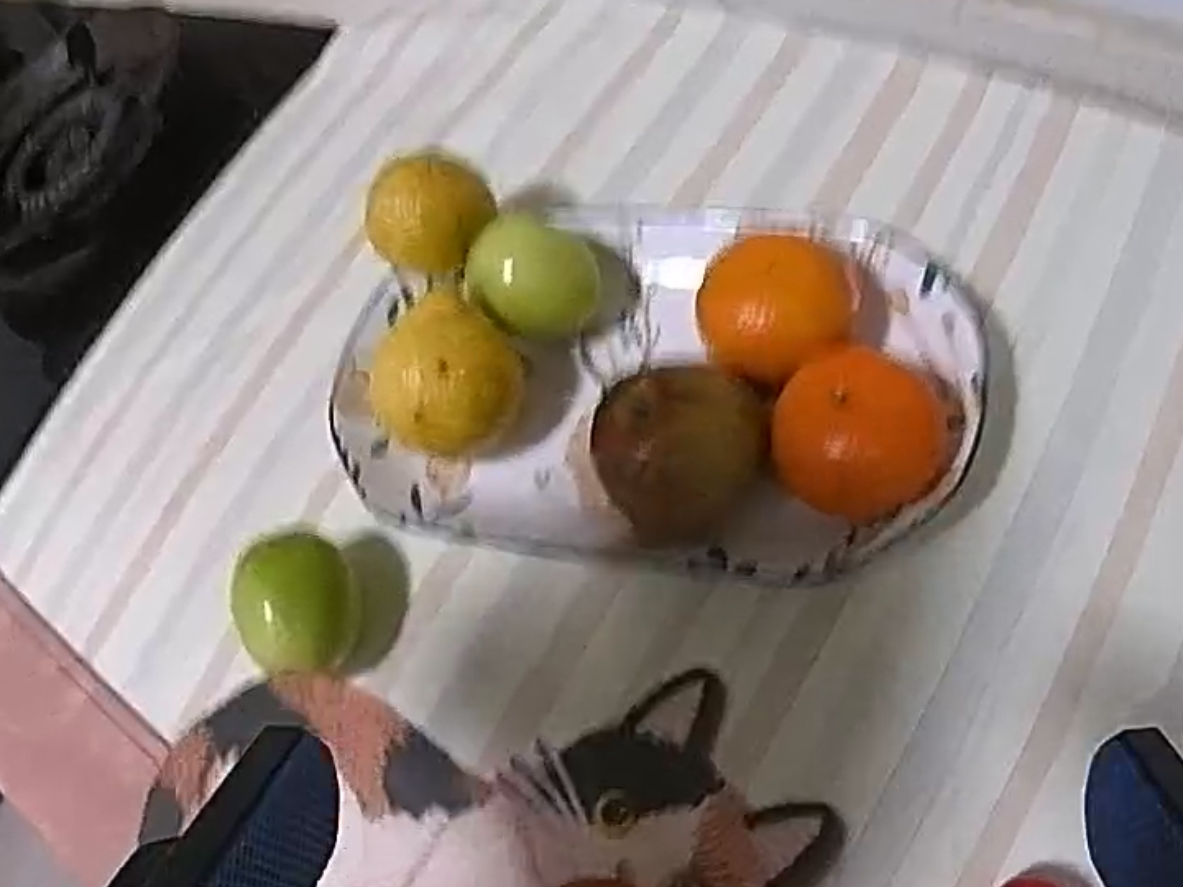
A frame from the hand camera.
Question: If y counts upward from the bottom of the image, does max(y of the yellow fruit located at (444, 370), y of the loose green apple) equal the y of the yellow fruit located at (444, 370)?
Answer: yes

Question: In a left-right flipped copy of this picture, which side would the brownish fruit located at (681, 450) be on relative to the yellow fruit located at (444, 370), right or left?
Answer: left

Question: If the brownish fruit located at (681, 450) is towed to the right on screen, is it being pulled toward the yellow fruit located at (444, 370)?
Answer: no

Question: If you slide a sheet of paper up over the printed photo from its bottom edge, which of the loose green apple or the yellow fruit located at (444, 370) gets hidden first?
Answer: the loose green apple

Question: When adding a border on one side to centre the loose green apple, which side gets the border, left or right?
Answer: left

